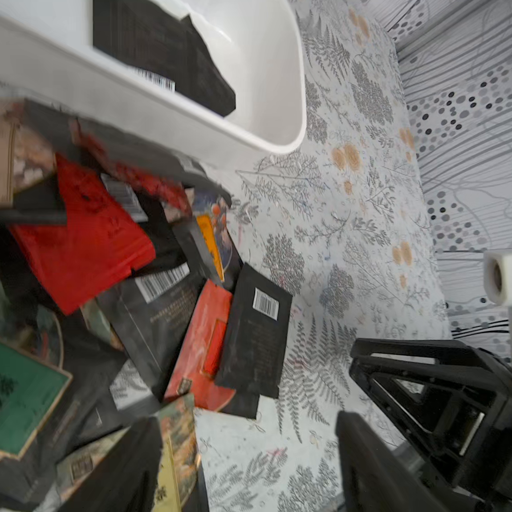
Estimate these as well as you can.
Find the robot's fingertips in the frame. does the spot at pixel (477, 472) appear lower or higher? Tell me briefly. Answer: The spot at pixel (477, 472) is lower in the frame.
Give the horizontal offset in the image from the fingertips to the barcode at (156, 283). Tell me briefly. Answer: Approximately 5 cm left.
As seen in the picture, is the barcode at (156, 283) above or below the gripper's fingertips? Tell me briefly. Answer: The barcode at (156, 283) appears above the gripper's fingertips in the picture.
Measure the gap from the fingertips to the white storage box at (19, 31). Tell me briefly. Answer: It's 18 cm.
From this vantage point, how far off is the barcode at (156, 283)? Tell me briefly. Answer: It's roughly 19 cm from the lens.
